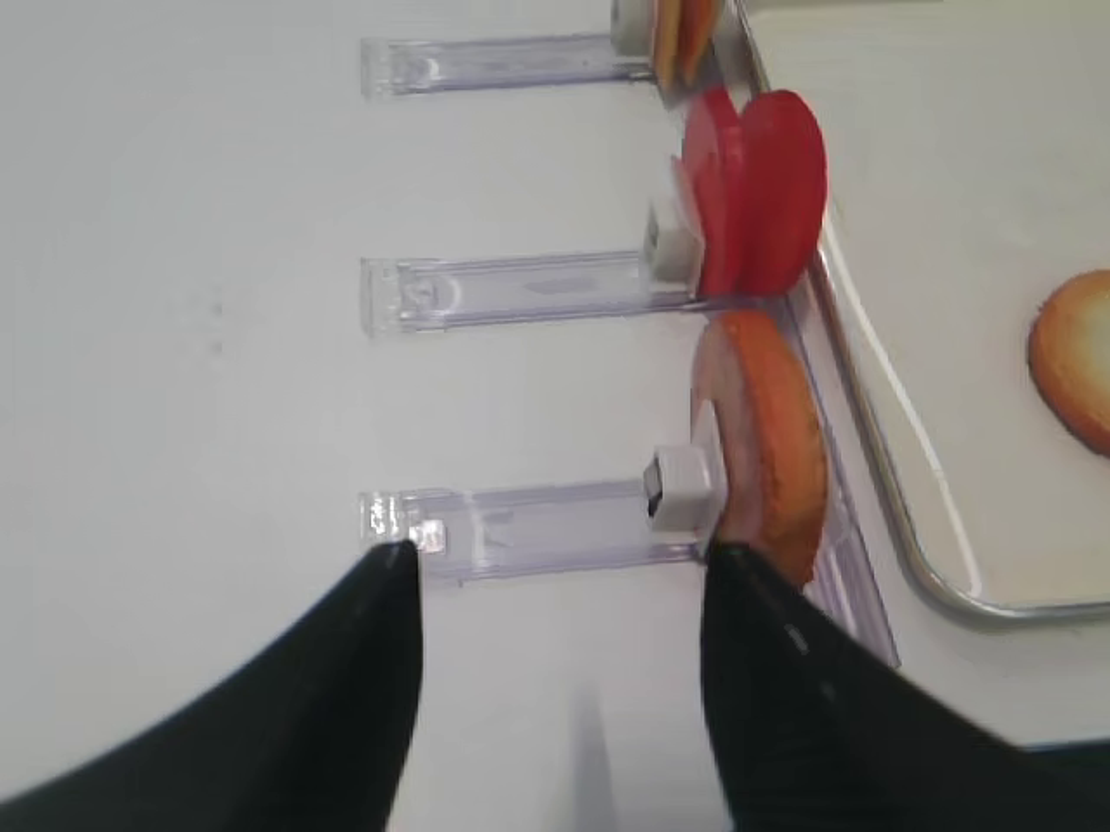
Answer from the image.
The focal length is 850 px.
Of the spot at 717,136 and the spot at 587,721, the spot at 717,136 is higher.
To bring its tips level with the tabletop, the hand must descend 19.0 cm.
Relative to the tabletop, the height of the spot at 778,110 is 7.6 cm.
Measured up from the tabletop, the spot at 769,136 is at 7.5 cm.
